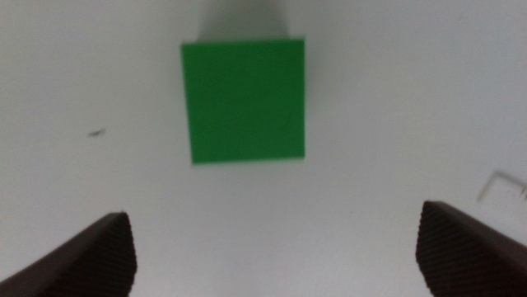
The green cube appears at a camera distance of sixteen centimetres.
A grasp on the green cube requires a jaw opening of about five centimetres.
